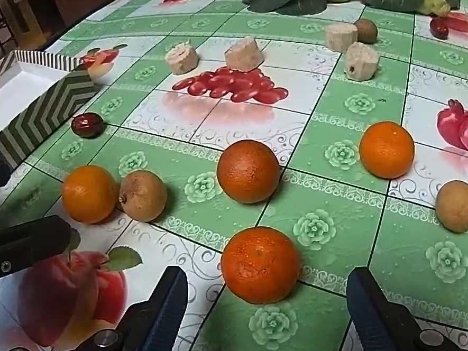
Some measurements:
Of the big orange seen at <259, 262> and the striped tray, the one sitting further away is the striped tray.
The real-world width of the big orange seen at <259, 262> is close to 1.2 inches.
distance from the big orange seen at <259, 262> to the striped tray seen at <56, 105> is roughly 9.2 inches
